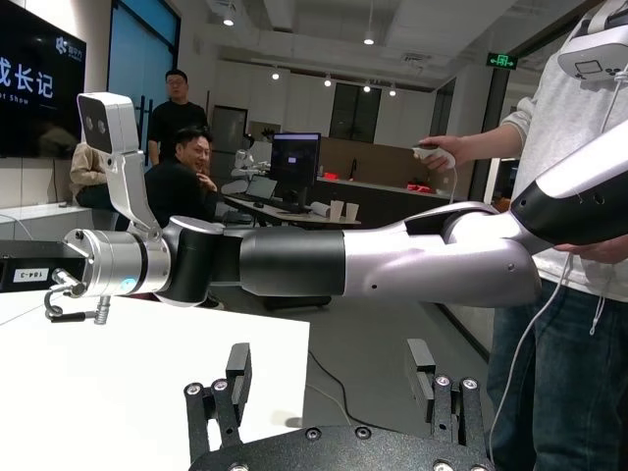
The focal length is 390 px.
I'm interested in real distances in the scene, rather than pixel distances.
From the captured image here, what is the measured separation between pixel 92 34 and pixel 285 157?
2066 mm

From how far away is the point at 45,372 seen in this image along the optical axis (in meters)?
0.547

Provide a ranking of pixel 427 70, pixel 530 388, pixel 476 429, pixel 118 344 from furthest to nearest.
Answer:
pixel 427 70, pixel 530 388, pixel 118 344, pixel 476 429

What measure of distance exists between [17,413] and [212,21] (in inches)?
246.01

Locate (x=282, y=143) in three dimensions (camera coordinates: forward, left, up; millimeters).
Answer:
(2842, 228, 691)

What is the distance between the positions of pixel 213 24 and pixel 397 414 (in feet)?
19.341

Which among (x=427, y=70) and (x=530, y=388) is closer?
(x=530, y=388)

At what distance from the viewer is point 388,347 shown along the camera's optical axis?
2324mm

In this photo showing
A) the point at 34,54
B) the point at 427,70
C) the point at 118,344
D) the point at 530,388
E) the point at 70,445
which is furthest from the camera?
the point at 427,70

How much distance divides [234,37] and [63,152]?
12.312 feet

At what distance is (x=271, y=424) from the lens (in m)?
0.496

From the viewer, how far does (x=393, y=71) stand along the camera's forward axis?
19.149 ft

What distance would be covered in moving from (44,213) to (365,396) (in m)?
2.424

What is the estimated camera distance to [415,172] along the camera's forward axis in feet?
19.622

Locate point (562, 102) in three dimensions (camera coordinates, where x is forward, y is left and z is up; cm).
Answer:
(79.6, -52.0, 28.2)

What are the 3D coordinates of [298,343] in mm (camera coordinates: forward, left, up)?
(729, 27, -200)

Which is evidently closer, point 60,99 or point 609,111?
point 609,111

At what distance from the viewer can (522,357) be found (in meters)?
0.961

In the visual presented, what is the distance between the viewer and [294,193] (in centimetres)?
281.1

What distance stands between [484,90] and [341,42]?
220.0 centimetres

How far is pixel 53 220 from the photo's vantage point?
104.45 inches

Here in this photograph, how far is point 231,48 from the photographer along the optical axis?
5.948m

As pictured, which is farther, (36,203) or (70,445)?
(36,203)
